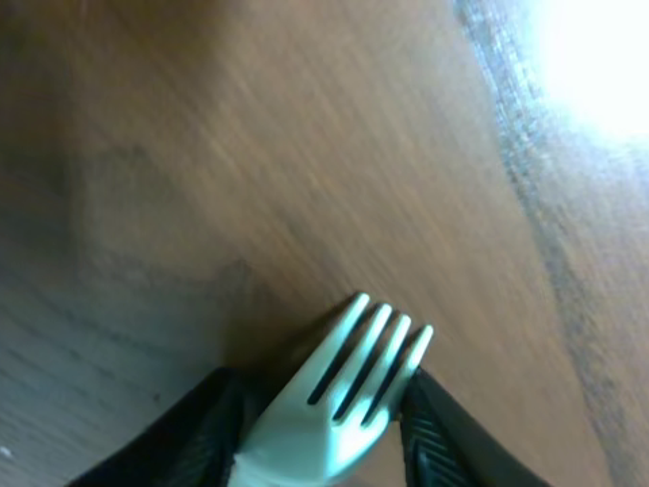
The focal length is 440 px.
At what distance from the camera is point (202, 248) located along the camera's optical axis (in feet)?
0.255

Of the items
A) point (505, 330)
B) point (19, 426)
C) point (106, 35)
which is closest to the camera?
point (106, 35)

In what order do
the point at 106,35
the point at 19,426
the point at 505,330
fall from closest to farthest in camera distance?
the point at 106,35
the point at 505,330
the point at 19,426

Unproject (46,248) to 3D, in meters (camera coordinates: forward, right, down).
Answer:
(0.079, -0.051, 0.001)

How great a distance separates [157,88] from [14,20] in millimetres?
21

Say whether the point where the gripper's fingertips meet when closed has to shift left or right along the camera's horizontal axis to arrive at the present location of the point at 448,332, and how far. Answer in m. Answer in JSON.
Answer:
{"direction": "right", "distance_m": 0.025}

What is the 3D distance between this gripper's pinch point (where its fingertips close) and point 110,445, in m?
0.056

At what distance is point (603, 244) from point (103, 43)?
0.277 feet

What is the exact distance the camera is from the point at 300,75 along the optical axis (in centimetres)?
6.2

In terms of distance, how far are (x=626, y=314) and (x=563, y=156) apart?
0.037 metres

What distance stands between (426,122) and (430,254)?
23 millimetres

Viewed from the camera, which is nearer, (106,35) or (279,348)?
(106,35)

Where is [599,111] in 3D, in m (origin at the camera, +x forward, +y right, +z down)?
(0.063, 0.040, -0.019)

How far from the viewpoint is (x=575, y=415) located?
3.82 inches

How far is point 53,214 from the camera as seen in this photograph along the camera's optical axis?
75 millimetres

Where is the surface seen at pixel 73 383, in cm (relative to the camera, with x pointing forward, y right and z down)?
(9.7, -5.6, 3.1)

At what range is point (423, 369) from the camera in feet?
0.298

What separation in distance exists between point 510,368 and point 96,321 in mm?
85

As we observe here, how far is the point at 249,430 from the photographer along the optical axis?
0.094 m

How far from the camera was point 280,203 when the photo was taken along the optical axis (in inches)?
2.85

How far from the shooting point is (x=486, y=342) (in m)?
0.087

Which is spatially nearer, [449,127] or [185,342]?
[449,127]

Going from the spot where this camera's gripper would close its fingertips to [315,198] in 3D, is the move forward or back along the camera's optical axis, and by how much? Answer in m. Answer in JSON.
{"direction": "back", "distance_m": 0.023}

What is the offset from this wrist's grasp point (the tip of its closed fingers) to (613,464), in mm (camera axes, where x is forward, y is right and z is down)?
(11, 71, 19)

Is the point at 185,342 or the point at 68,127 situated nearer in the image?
the point at 68,127

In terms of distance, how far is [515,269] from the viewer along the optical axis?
0.078 metres

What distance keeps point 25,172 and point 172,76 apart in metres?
0.031
